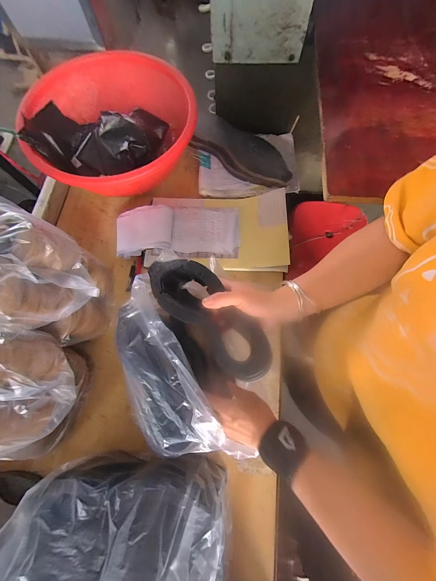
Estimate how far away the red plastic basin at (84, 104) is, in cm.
56.8
